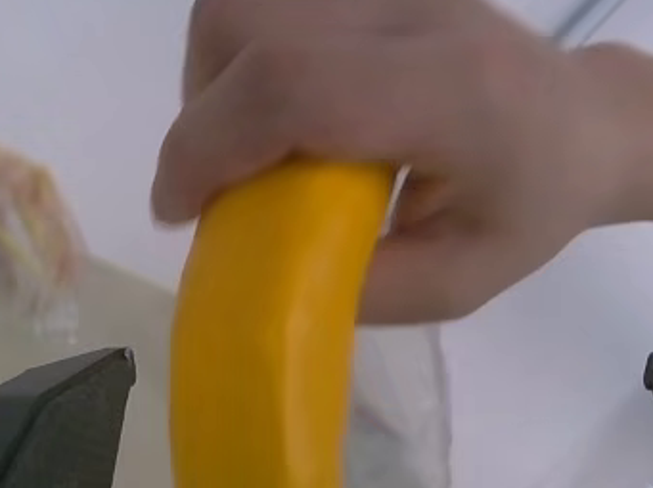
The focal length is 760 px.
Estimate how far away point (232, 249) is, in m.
0.128
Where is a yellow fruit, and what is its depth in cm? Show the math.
Pixel: (261, 345)
Opposite edges: (172, 458), (340, 468)
Size in the image = sqrt((340 - 172)**2 + (468 - 458)**2) = 168 px
Real size ~ 2.7 cm
Depth = focal length * real size / size in the image = 760 * 2.7 / 168 = 12.2 cm
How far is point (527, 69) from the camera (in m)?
0.146
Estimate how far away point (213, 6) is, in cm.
14.7
